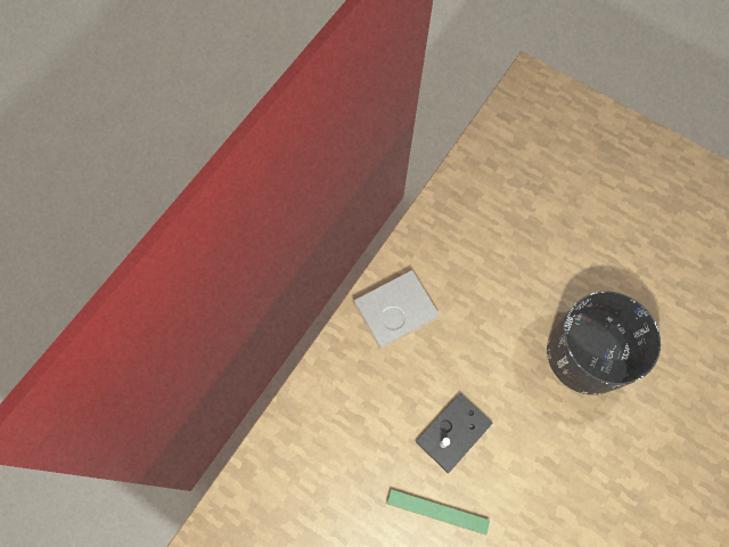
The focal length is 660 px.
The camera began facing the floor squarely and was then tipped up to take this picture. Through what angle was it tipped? 20°
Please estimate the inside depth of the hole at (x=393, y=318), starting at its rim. 0.7 cm
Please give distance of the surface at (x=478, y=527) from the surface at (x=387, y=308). 38.5 cm
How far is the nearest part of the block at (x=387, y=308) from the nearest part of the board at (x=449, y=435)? 13.2 cm
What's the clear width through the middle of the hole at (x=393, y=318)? 4.3 cm
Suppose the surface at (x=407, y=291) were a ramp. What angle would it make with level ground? 0°
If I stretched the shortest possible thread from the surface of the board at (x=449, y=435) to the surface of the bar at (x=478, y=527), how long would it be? 5.1 cm
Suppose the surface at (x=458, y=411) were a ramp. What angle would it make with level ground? 0°
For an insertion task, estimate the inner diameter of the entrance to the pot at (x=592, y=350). 14.8 cm
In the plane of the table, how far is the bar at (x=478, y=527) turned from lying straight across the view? 17°
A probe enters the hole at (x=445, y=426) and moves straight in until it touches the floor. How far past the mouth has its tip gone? 1.5 cm
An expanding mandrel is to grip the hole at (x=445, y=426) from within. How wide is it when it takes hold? 2.1 cm
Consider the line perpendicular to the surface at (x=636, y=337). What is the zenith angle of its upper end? 88°
